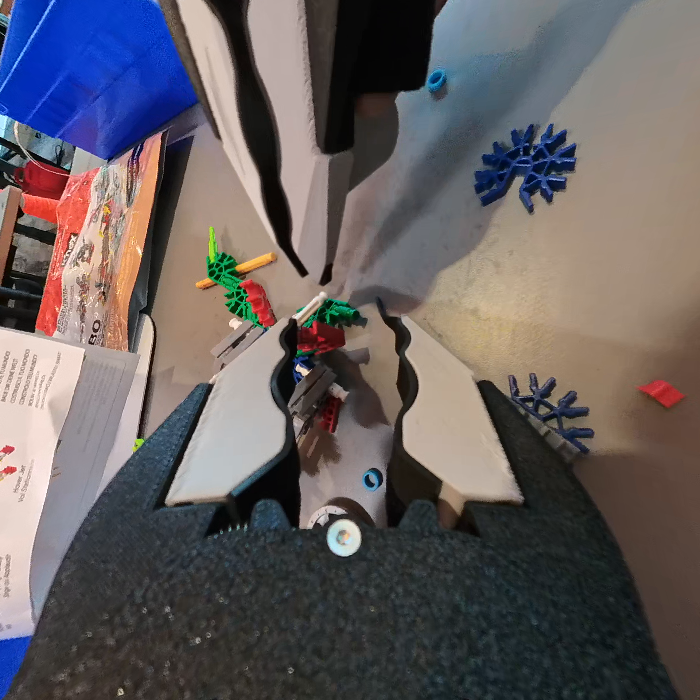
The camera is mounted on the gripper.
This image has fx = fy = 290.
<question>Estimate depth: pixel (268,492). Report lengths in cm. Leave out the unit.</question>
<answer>6.8</answer>
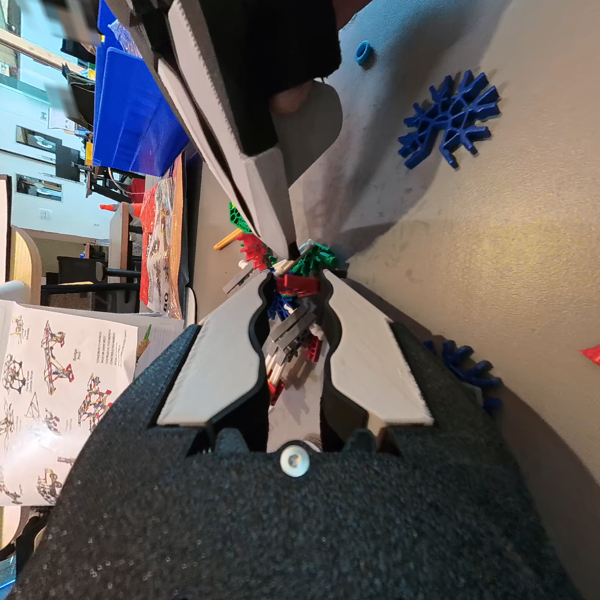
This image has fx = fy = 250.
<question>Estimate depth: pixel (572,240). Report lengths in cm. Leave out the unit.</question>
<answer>8.2</answer>
